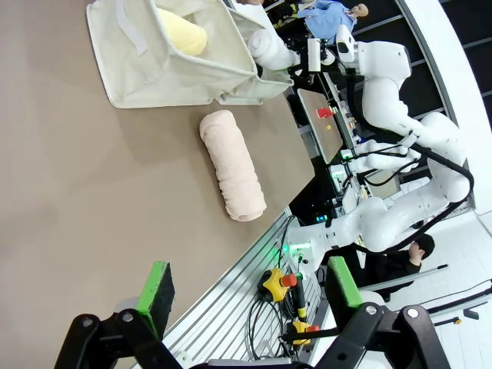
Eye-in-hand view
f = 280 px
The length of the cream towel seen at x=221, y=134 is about 21.3 centimetres.
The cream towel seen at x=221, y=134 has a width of 7.0 centimetres.
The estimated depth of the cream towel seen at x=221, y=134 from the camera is 50.6 centimetres.
